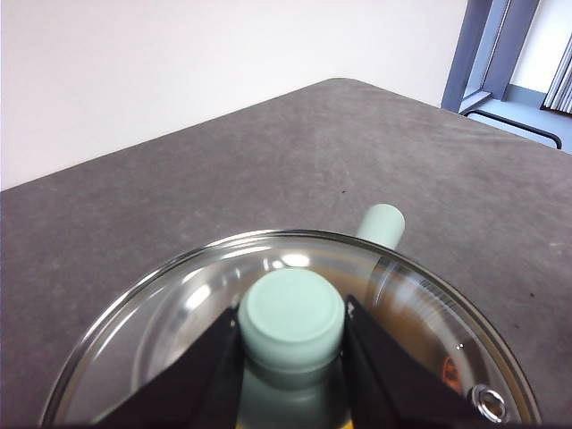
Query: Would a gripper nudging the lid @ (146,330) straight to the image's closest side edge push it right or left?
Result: left
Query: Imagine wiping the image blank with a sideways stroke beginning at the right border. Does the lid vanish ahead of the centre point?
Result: no
